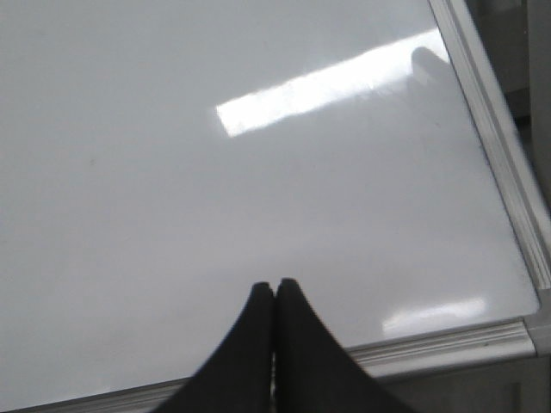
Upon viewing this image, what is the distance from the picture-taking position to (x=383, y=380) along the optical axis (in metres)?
0.222

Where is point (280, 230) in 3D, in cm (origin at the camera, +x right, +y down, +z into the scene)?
(0.1, 2.0, 25.8)

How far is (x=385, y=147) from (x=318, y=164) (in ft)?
0.138

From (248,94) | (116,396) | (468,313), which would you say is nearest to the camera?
(468,313)

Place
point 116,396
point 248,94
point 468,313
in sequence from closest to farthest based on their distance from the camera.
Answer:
point 468,313 → point 116,396 → point 248,94

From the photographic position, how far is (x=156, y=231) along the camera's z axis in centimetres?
27.5

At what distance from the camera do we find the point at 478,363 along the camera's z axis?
213 mm

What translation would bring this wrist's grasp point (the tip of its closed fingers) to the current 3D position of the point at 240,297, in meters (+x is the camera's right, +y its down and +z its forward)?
(-0.024, 0.028, 0.134)

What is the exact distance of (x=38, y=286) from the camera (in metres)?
0.281

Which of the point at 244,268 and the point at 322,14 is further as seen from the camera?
the point at 322,14

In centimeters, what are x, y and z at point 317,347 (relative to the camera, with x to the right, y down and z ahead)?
(0.7, 2.8, 8.0)

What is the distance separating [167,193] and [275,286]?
9.8cm

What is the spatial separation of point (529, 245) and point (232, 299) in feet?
0.543

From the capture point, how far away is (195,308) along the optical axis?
0.838 ft

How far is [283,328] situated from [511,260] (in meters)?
0.183

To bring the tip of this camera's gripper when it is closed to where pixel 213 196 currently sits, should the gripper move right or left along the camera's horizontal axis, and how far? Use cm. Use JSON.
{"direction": "left", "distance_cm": 4.3}

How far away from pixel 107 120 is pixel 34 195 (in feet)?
0.240

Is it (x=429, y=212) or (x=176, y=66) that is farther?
(x=176, y=66)

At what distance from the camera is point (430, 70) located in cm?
26.4

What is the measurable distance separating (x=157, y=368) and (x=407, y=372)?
14.1 centimetres

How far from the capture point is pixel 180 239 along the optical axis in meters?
0.270

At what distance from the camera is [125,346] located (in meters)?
0.258

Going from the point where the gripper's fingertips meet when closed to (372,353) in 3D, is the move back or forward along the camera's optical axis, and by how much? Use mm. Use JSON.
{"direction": "forward", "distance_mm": 110}

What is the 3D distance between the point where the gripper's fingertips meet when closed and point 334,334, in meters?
0.129

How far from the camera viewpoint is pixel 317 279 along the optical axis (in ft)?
0.803

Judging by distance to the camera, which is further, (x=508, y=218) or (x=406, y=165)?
(x=406, y=165)

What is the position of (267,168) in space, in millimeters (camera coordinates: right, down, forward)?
(-7, -19, 270)
